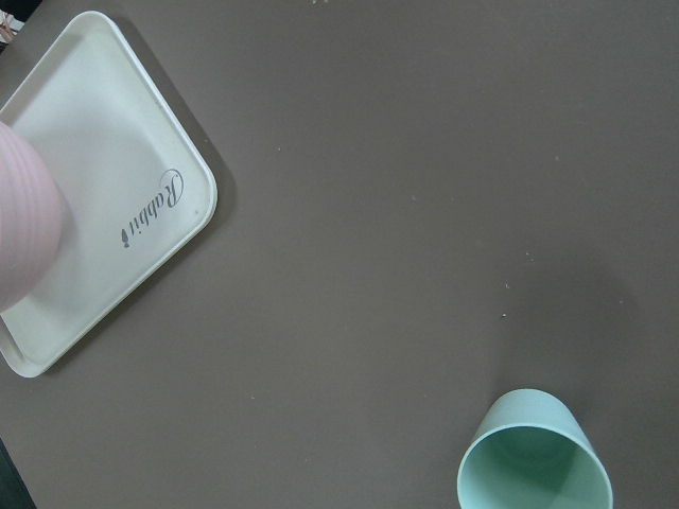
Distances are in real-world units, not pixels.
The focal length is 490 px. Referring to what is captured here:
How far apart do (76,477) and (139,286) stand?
21.9cm

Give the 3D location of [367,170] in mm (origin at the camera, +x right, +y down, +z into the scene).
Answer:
(20, -63, 357)

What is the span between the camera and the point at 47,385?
493 mm

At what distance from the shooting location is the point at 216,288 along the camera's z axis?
16.20 inches

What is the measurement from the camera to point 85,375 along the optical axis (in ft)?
1.553

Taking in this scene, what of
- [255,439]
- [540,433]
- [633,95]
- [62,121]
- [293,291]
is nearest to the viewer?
[633,95]

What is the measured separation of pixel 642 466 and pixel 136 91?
0.466 metres

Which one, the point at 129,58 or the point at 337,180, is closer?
the point at 337,180

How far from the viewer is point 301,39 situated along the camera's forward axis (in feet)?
1.199

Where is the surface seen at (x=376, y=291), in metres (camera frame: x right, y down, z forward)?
(0.027, 0.025, 0.363)

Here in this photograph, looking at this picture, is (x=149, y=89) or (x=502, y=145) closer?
(x=502, y=145)

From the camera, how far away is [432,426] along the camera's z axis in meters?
0.359

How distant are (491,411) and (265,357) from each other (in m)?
0.181

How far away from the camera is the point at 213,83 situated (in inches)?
15.52

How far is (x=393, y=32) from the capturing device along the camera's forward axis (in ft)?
1.121

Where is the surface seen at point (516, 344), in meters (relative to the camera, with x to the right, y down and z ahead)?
(0.119, 0.058, 0.332)

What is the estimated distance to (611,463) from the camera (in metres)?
0.319

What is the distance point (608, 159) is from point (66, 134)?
44.2 cm

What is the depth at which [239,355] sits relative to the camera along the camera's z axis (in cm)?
41.0

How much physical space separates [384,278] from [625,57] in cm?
20.5

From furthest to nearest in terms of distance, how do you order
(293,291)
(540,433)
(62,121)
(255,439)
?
(62,121)
(255,439)
(293,291)
(540,433)

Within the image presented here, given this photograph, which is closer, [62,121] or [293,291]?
[293,291]

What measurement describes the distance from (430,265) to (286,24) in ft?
0.683
